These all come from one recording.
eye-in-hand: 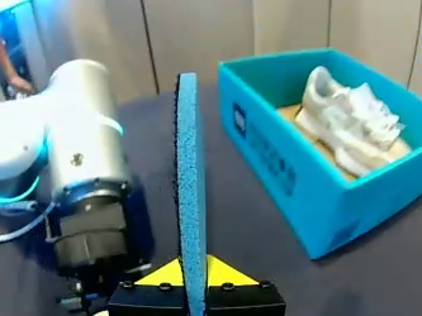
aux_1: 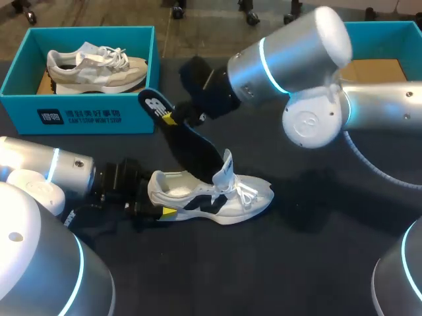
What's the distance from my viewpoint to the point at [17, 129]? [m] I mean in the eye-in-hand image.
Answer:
about 0.25 m
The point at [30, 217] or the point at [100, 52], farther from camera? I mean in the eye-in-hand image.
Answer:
the point at [100, 52]
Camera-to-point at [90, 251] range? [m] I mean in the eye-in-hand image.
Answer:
about 0.18 m
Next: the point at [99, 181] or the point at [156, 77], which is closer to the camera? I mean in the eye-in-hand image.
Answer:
the point at [99, 181]
